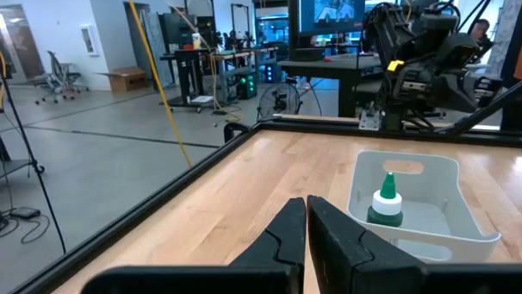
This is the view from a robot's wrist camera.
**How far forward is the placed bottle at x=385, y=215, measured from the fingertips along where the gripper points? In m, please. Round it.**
0.15m

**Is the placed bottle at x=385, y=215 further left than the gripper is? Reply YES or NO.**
NO

